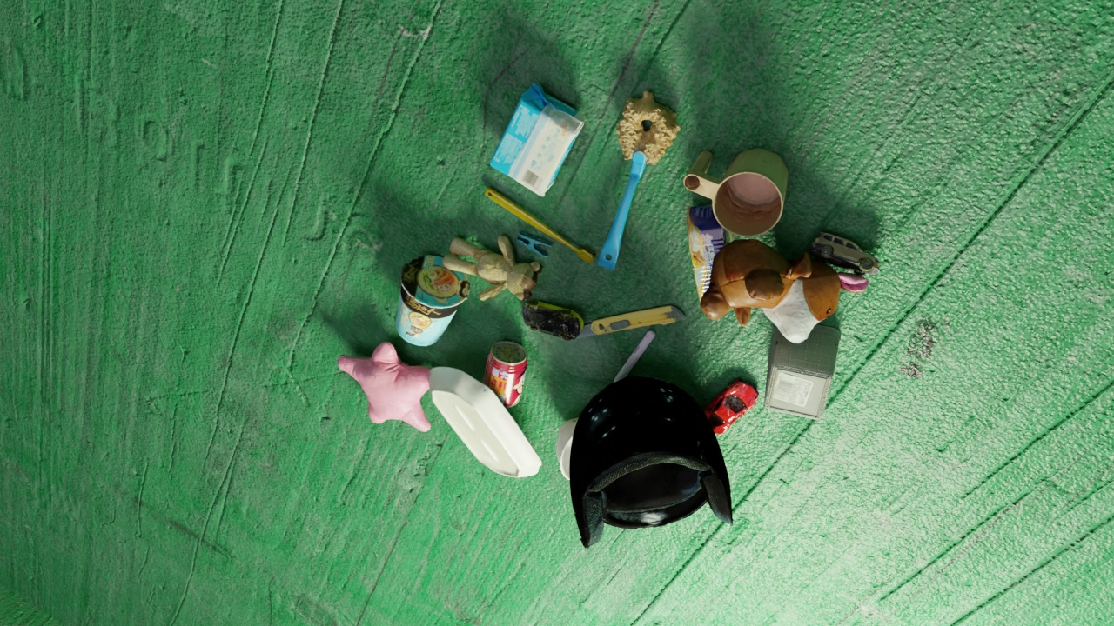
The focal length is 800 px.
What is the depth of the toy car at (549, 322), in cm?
124.4
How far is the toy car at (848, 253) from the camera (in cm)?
103.3
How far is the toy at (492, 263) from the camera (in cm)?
122.5
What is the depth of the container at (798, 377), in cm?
109.5
